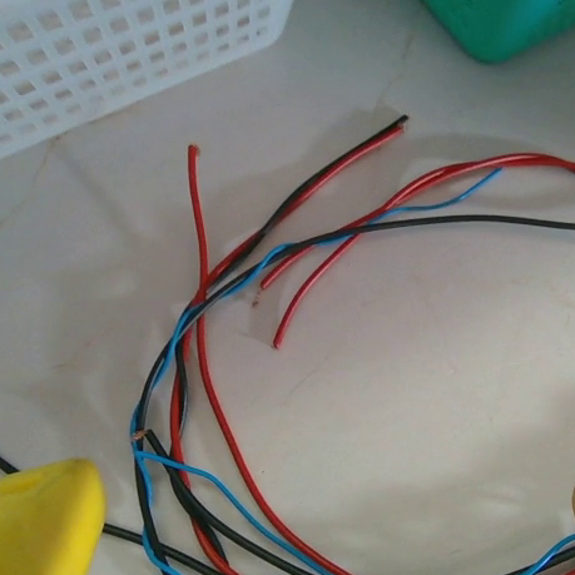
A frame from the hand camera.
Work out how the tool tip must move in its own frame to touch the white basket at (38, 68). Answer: 10.7 cm to the left, then 7.1 cm up, then 12.3 cm forward
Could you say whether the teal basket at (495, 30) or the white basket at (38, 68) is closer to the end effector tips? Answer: Nearer: the white basket
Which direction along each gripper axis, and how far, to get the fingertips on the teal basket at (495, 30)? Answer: 7.6 cm to the right, then 8.7 cm up, then 19.8 cm forward
